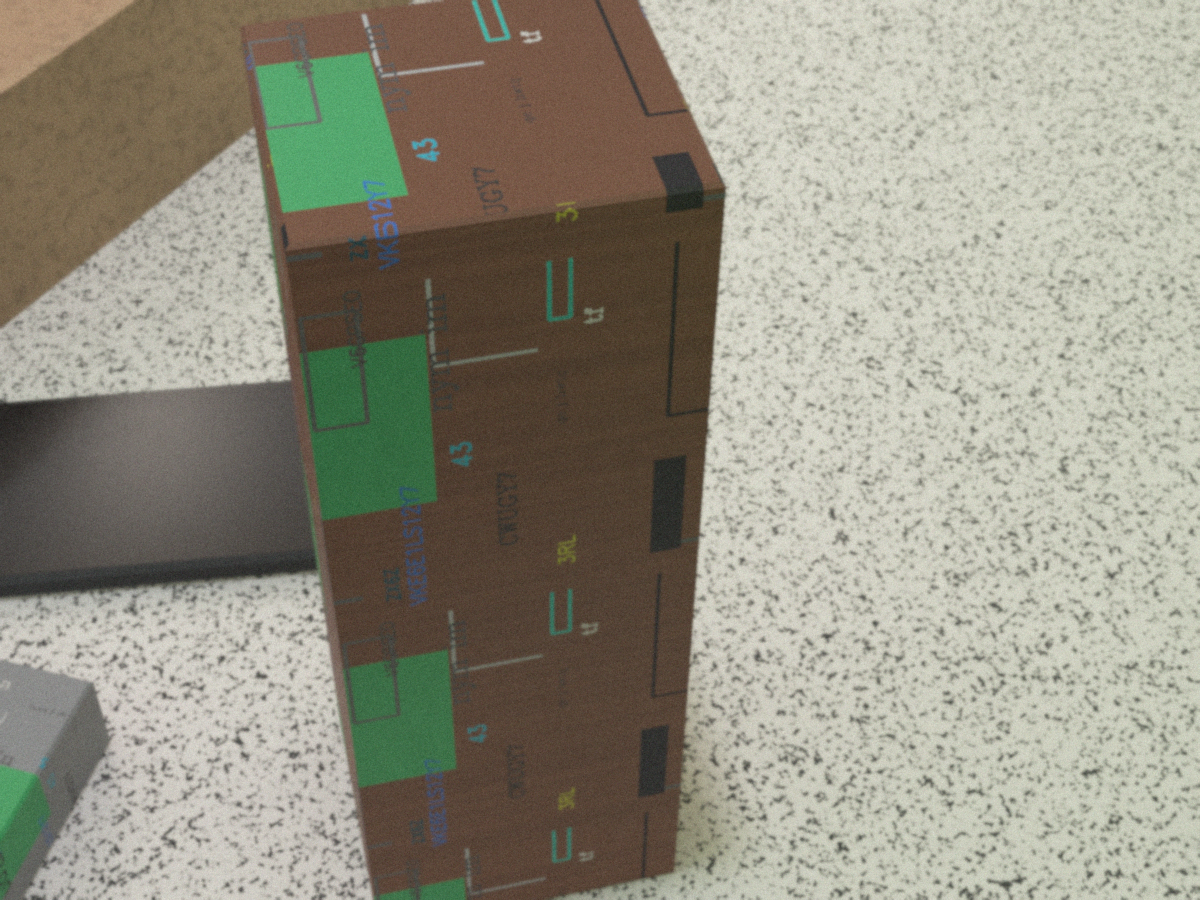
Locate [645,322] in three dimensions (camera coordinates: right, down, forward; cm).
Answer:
(0.8, -2.2, 32.9)

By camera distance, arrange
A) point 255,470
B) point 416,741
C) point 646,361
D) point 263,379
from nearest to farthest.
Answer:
point 646,361 → point 416,741 → point 255,470 → point 263,379

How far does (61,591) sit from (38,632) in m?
0.013

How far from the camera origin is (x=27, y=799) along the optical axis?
0.446m

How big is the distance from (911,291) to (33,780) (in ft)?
1.025

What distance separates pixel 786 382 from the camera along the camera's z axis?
0.582 metres

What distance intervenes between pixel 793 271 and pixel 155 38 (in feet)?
0.709

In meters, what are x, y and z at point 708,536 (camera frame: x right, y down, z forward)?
(0.031, 0.024, 0.538)

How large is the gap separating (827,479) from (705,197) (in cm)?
25.2

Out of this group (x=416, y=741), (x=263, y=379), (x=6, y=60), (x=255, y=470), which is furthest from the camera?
(x=6, y=60)

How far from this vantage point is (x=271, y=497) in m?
0.535

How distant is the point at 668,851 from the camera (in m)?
0.454

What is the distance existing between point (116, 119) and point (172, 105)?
0.087ft

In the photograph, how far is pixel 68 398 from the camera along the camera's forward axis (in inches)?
22.11

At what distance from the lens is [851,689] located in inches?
19.75

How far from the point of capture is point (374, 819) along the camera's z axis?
415 millimetres

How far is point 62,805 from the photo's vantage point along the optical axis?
466 mm

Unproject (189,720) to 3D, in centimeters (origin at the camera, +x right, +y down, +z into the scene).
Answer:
(-10.6, 7.0, 49.2)

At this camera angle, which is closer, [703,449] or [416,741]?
[703,449]

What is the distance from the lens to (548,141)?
0.318 m

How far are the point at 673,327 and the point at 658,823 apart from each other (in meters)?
0.156

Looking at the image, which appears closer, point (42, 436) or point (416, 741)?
point (416, 741)
